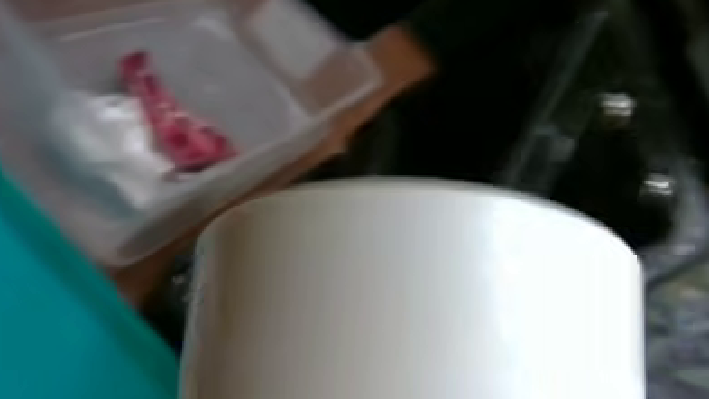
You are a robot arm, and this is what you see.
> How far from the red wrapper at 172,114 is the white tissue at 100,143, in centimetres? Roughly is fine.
7 cm
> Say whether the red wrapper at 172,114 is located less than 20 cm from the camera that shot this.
Nope
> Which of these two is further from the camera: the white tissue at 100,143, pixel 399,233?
The white tissue at 100,143
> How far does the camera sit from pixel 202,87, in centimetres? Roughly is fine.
56 cm
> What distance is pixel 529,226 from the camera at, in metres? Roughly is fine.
0.08 m
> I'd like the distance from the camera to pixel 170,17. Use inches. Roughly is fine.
23 in
